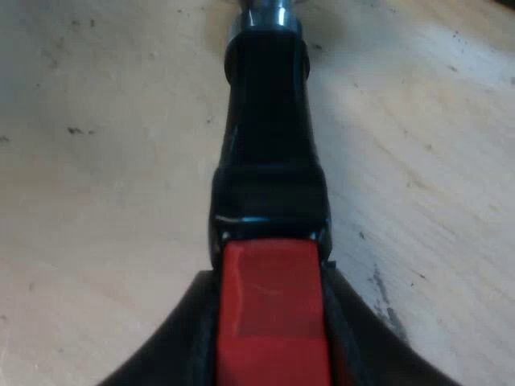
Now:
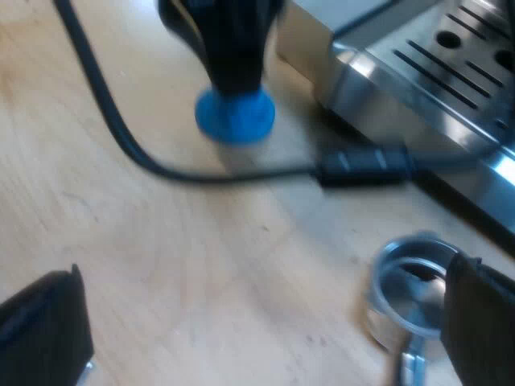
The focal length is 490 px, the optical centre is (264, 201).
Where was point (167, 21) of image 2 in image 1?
moved
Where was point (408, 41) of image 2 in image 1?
out of view
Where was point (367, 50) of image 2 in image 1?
out of view
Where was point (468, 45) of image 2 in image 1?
out of view
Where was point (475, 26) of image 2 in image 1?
out of view
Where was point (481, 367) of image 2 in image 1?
on the gripper
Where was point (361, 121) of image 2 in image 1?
out of view
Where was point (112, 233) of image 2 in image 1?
out of view
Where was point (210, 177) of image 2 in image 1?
out of view
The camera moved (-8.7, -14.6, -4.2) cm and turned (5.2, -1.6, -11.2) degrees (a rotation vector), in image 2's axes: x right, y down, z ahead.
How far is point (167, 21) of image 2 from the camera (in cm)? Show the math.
Same point in image 1: it moved, so can't triangulate
Depth by eye ≈ 21.1 cm
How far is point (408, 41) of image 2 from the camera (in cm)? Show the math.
Same point in image 1: out of view, so can't triangulate
Depth by eye ≈ 33.0 cm
